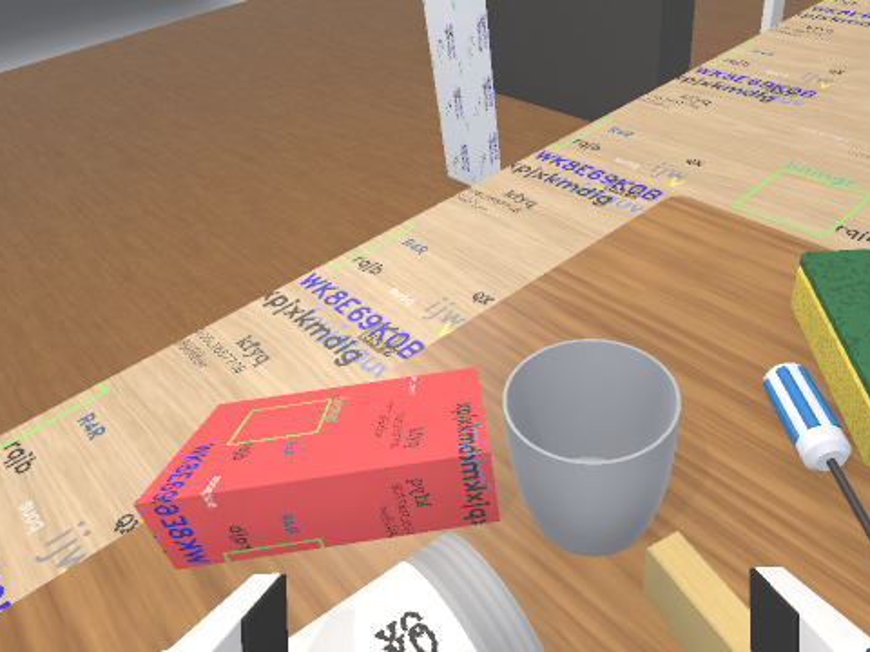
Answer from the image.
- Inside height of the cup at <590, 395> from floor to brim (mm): 54 mm
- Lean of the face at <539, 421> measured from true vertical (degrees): 6 deg
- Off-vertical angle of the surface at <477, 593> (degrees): 78 deg
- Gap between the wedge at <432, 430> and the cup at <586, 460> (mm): 6 mm
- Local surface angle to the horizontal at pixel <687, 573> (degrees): 1 deg
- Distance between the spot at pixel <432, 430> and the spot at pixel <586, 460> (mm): 73 mm
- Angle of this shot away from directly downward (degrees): 52 deg
